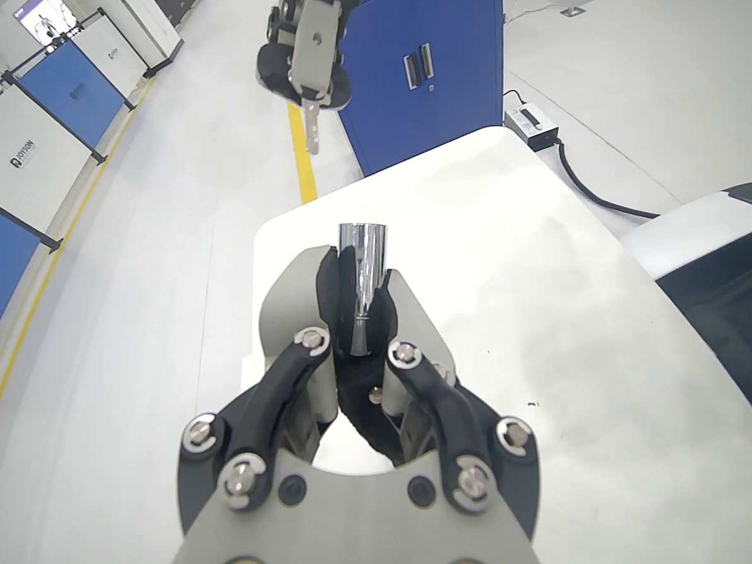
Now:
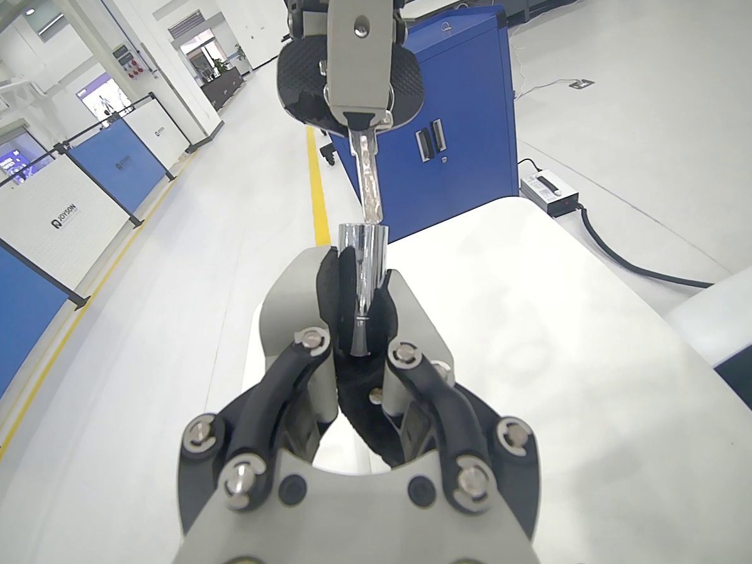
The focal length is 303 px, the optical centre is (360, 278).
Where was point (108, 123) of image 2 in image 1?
[53, 47]
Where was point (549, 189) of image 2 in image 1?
[531, 123]
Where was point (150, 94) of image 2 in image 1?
[99, 10]
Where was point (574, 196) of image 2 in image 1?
[554, 131]
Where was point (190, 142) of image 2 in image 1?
[148, 65]
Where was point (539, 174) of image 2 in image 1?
[523, 106]
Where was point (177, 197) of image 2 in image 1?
[140, 129]
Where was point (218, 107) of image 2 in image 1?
[176, 22]
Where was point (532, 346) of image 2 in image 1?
[502, 254]
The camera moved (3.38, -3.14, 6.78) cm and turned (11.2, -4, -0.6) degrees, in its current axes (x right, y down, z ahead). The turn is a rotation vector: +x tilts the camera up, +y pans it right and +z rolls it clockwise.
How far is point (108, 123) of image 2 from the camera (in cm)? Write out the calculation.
Same point in image 1: (53, 47)
Lens distortion: too large to triangulate
Estimated depth ≈ 394.5 cm
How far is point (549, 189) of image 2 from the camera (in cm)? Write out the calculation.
Same point in image 1: (531, 123)
Lens distortion: small
Corrected for the turn = (531, 123) rotated by (-11.2, 4, 0.6) degrees = (547, 189)
Shift in x = 547 - 549 = -2 px, too small to triangulate
Estimated depth ≈ 133.7 cm
